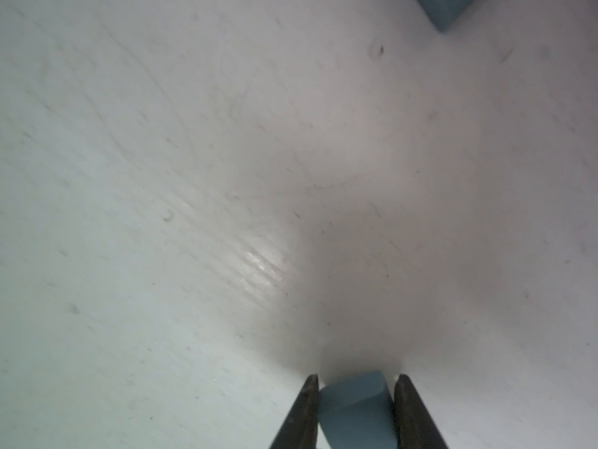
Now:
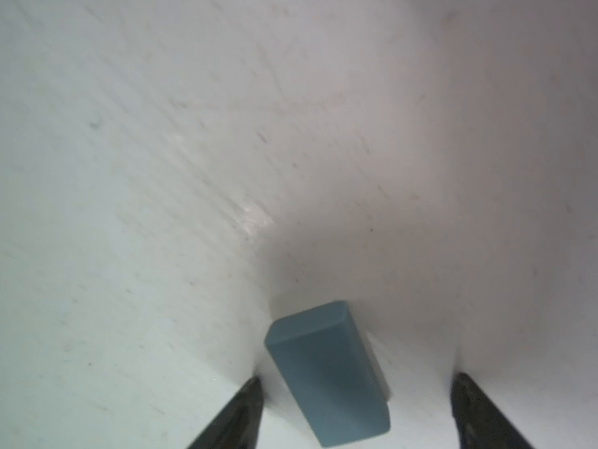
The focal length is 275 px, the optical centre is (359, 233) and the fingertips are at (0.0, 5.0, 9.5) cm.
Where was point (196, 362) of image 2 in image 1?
[245, 407]
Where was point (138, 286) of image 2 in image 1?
[196, 343]
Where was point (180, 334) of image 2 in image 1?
[231, 383]
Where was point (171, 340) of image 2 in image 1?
[224, 388]
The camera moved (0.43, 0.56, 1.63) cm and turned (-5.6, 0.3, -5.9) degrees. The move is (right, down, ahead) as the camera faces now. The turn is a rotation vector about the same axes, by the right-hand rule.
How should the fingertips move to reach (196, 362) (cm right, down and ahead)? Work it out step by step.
In image 1: (245, 407)
Lens distortion: small
Corrected for the turn = (245, 407) rotated by (5.6, -0.3, 5.9) degrees = (234, 360)
Disparity in x = 234 - 196 = 38 px
Pixels from centre = 234 - 359 = -125 px
Depth = (focal length × move right - pixels from centre × move ahead) / disparity = (275 × 0.43 - (-125) × 1.63) / 38 = (118.25 - (-203.75)) / 38 = 322 / 38 = 8.5 cm
Right of the camera ≈ -5.0 cm
Down from the camera ≈ 3.7 cm
Offset = (right, down, depth) - fingertips = (-5.0, 3.7, 8.5) - (0.0, 5.0, 9.5) = (-5.0, -1.3, -1.0) cm
Is that point where the fingertips would close? no
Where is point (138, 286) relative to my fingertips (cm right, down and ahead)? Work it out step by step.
In image 1: (196, 343)
Lens distortion: small
Corrected for the turn = (196, 343) rotated by (5.6, -0.3, 5.9) degrees = (190, 297)
Disparity in x = 190 - 138 = 52 px
Pixels from centre = 190 - 359 = -169 px
Depth = (focal length × move right - pixels from centre × move ahead) / disparity = (275 × 0.43 - (-169) × 1.63) / 52 = (118.25 - (-275.47)) / 52 = 393.72 / 52 = 7.6 cm
Right of the camera = (x - centre x) × depth / focal length = (138 - 359) × 7.6 / 275 = -6.1 cm
Down from the camera = (y - centre y) × depth / focal length = (286 - 233) × 7.6 / 275 = 1.5 cm
Offset = (right, down, depth) - fingertips = (-6.1, 1.5, 7.6) - (0.0, 5.0, 9.5) = (-6.1, -3.5, -1.9) cm
Is that point where the fingertips would close? no
